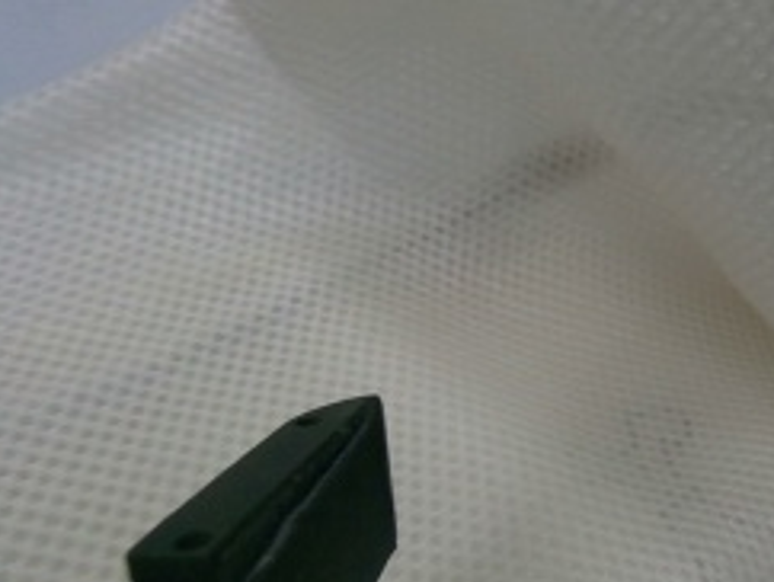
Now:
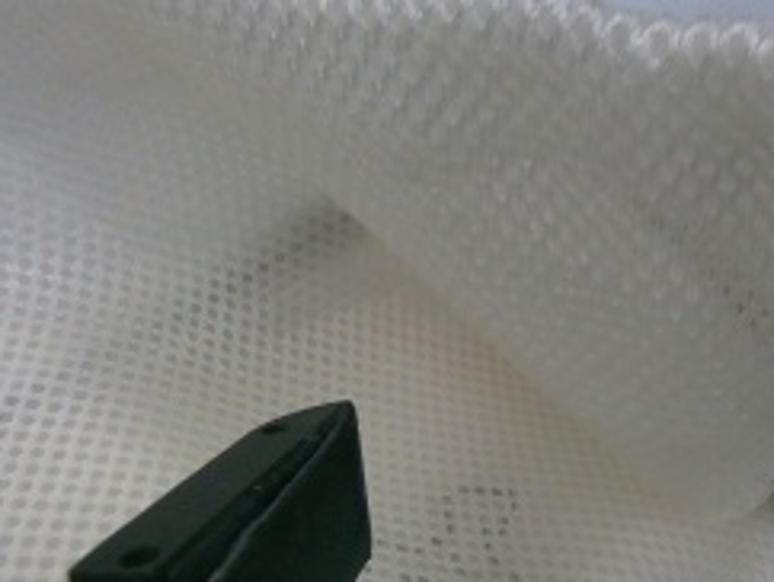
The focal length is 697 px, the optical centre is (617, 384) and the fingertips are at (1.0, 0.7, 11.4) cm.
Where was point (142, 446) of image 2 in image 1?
[380, 351]
